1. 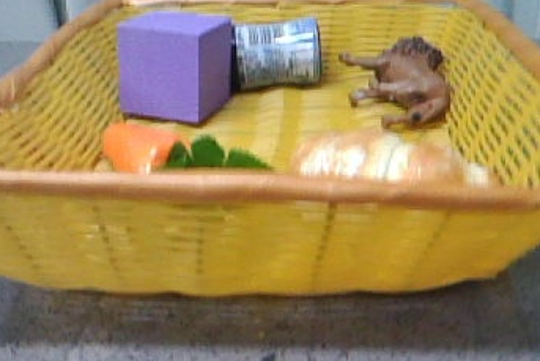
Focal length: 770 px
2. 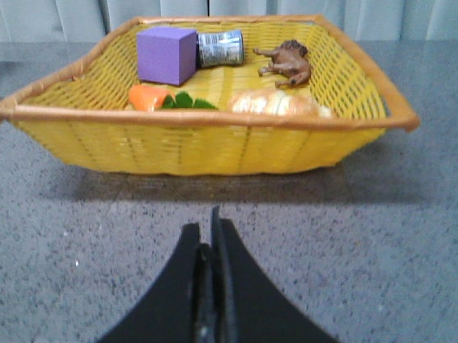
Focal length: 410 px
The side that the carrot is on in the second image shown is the left.
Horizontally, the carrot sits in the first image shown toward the left.
